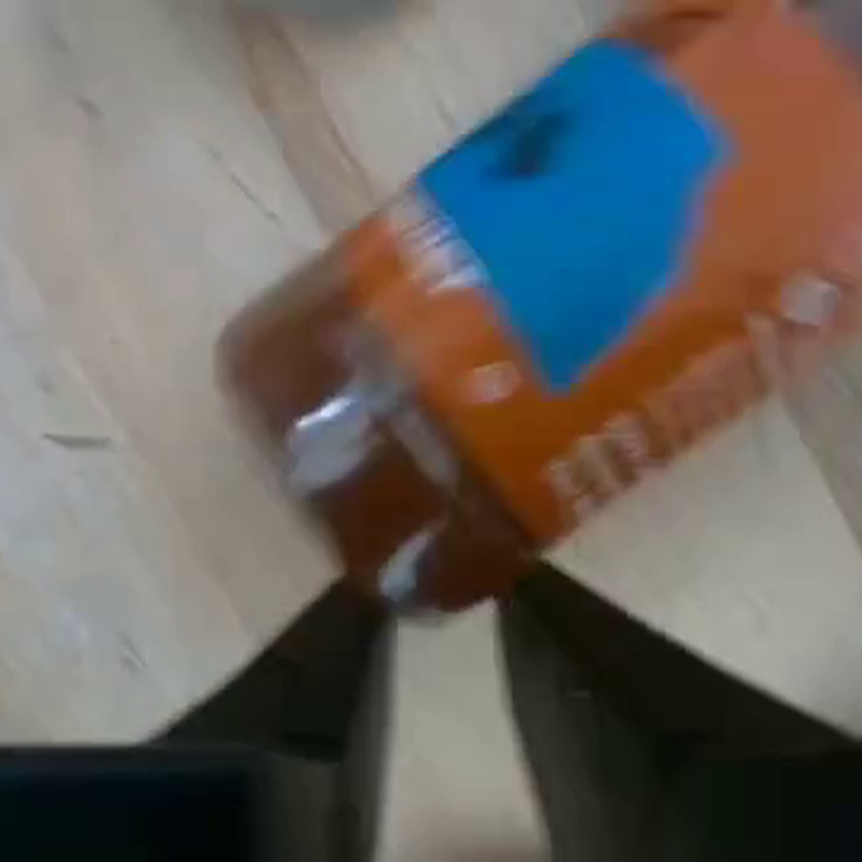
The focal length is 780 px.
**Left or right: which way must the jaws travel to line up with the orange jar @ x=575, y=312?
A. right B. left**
A.

